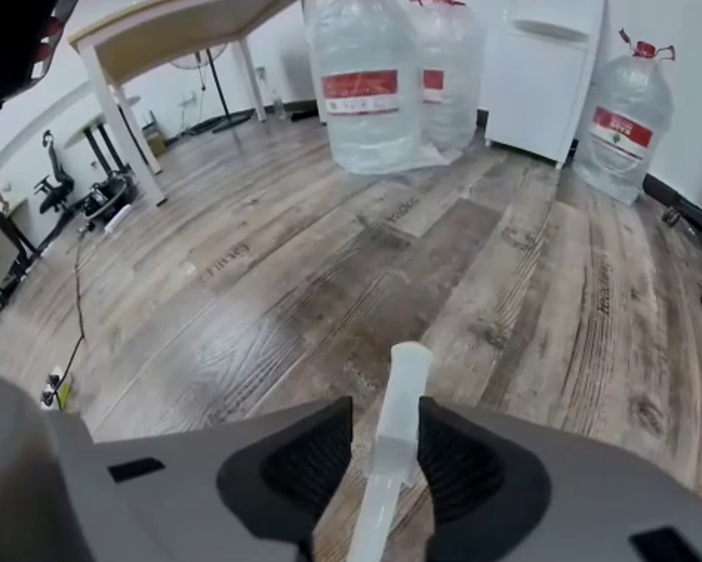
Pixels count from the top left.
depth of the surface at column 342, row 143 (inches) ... 21.6
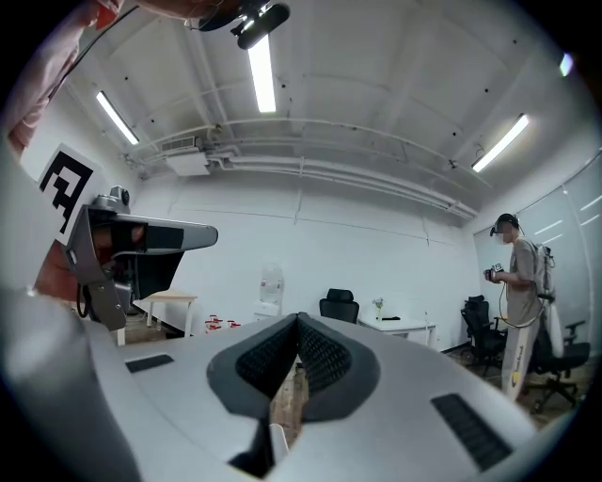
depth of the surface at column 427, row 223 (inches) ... 90.5
